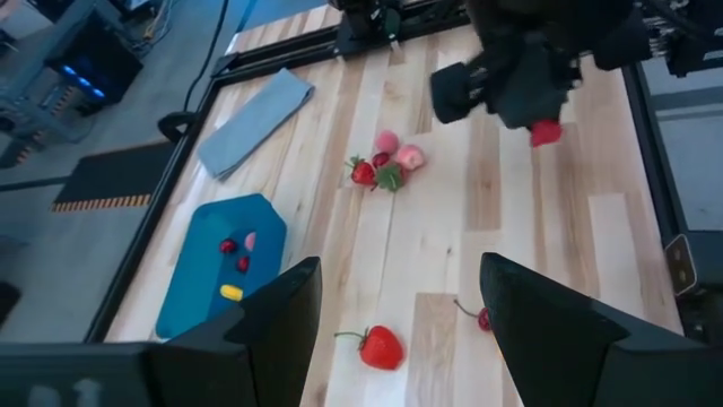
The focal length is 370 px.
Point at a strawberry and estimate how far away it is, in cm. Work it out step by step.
Location: (546, 133)
Opposite edges: (531, 135), (561, 128)
Size in pixels = √((561 - 531)² + (135 - 128)²) = 31 px
Actual size ≈ 2.6 cm
Distance from the camera = focal length · actual size / size in pixels = 370 · 2.6 / 31 = 31.0 cm
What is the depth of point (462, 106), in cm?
36.8
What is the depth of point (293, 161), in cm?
59.3
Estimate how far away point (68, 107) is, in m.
3.246
